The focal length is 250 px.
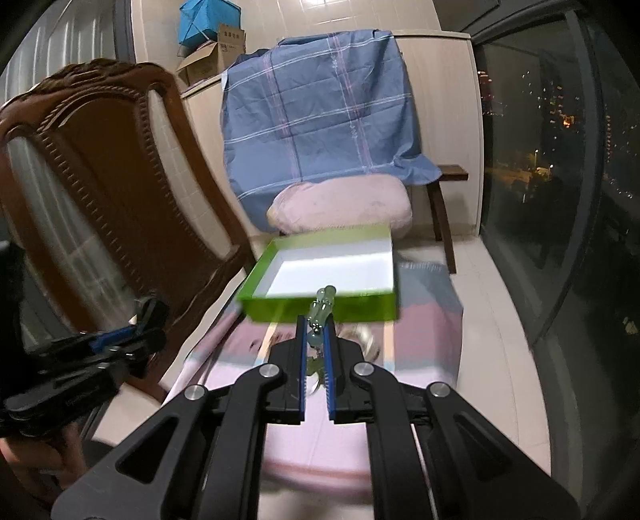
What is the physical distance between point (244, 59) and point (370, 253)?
1.31 metres

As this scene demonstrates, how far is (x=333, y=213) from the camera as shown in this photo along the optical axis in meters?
0.60

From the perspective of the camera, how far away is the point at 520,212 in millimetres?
733

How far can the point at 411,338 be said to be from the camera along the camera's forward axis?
0.34 meters

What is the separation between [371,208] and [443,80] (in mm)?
849

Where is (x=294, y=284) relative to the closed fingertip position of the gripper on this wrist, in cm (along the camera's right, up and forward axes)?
(-4.8, -1.7, 39.9)

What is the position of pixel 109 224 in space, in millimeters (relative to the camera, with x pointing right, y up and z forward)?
(-305, 52, 264)

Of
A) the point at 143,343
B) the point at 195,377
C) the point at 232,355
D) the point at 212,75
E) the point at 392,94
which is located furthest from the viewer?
the point at 212,75

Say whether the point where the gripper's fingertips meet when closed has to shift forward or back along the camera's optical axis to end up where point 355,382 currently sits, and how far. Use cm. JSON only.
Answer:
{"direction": "back", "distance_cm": 5.6}

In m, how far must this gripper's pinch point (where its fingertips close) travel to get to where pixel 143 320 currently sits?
0.15

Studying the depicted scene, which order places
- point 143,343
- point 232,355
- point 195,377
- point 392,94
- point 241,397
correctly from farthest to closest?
point 392,94 → point 232,355 → point 195,377 → point 143,343 → point 241,397

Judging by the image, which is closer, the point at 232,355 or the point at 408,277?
the point at 232,355

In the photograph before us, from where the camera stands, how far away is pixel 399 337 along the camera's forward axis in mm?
351

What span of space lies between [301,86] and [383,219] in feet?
2.75

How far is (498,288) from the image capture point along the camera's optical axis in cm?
86.8

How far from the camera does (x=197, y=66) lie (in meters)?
0.98

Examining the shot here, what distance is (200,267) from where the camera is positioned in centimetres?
43.0

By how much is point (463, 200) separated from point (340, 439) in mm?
1258

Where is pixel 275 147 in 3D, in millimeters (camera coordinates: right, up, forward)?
(-197, 541, 1095)

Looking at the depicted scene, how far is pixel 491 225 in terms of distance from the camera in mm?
1034

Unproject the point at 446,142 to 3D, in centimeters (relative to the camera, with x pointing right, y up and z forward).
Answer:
(61.6, 55.9, 95.7)

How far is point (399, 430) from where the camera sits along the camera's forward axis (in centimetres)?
4.8

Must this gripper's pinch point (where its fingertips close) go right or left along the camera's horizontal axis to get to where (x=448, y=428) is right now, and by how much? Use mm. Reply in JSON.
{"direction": "right", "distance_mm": 33}

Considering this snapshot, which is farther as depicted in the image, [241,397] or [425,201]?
[425,201]

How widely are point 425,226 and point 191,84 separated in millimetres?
1607

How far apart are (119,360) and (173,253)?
0.31 meters
